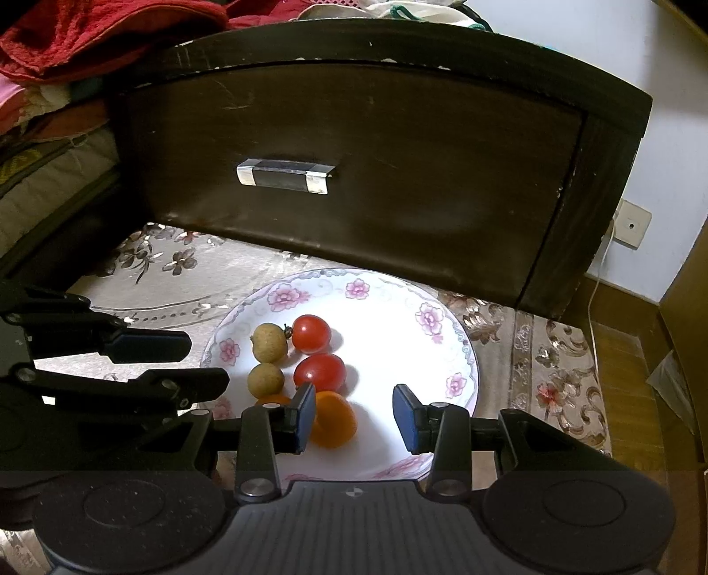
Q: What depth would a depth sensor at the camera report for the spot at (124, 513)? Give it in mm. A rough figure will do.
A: 40 mm
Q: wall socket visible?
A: yes
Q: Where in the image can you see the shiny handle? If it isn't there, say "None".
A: (286, 177)
